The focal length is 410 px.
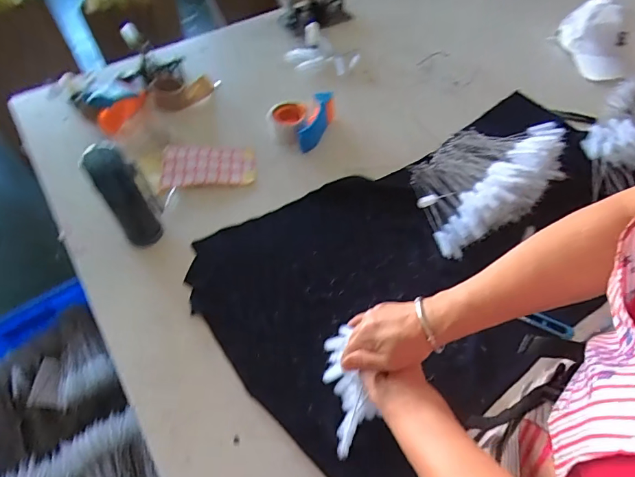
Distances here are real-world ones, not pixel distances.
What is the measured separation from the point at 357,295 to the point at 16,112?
111.5 centimetres

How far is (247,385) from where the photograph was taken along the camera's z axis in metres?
0.61

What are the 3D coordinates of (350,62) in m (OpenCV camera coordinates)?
(0.089, -0.478, 1.107)

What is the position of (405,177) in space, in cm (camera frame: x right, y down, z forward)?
(18.2, -12.6, 84.7)

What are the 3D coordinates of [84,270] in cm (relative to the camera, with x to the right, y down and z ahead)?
(-43.0, 5.9, 75.4)

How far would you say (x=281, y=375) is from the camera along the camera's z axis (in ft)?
2.06

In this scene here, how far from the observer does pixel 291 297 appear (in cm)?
71.0

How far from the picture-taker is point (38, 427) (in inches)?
33.94

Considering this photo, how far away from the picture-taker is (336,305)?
69.7 centimetres

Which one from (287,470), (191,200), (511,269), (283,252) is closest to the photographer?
(511,269)

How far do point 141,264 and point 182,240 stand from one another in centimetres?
8.3

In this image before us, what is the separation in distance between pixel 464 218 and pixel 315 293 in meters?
0.31

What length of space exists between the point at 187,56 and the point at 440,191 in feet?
2.86

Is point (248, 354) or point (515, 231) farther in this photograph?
point (515, 231)

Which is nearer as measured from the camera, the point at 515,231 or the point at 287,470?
the point at 287,470

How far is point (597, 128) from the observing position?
0.91 m

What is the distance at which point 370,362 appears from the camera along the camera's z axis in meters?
0.43

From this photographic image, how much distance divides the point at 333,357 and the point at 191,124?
0.76 meters

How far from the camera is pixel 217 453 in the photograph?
0.56 metres

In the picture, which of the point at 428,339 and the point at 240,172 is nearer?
the point at 428,339

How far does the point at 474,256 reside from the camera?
2.376 ft

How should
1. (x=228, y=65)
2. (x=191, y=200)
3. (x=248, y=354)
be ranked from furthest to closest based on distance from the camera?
(x=228, y=65)
(x=191, y=200)
(x=248, y=354)

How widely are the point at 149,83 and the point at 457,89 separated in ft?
2.67
